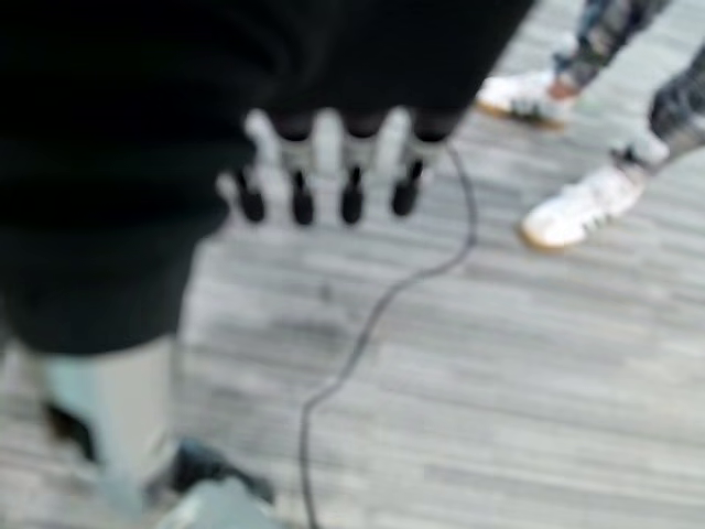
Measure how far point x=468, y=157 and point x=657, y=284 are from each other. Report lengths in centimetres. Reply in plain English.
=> Close to 46.9 cm.
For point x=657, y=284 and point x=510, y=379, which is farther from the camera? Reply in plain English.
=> I think point x=657, y=284.
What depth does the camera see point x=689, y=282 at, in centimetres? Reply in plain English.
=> Point x=689, y=282 sits about 71.5 cm away.
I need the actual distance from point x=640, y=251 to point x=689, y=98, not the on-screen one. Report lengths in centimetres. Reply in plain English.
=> That's roughly 30.6 cm.
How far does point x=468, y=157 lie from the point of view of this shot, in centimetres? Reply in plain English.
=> Around 82.3 cm.
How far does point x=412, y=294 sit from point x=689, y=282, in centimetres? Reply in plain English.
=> 59.0 cm or so.
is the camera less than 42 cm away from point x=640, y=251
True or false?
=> False
